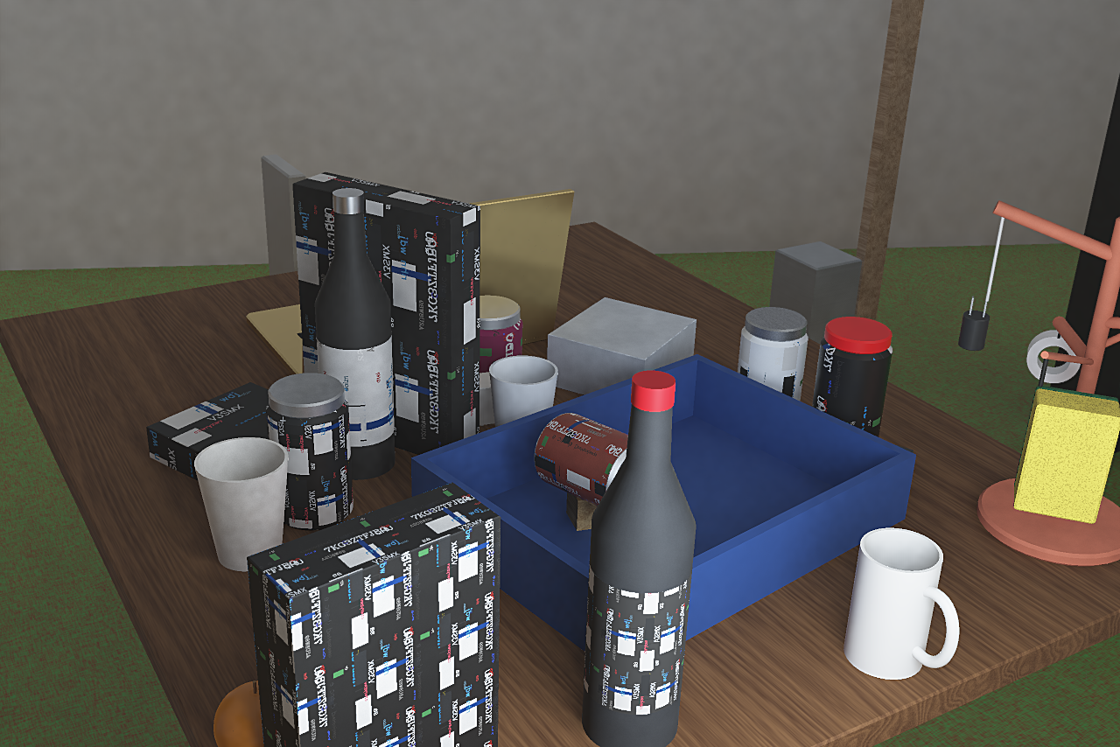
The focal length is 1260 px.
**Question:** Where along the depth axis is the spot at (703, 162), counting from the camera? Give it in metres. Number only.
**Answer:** 3.92

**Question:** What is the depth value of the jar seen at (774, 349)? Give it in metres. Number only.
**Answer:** 1.40

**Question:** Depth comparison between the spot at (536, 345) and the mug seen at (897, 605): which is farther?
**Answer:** spot at (536, 345)

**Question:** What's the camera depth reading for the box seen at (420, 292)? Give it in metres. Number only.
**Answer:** 1.28

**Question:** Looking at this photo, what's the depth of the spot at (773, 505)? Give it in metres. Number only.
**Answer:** 1.29

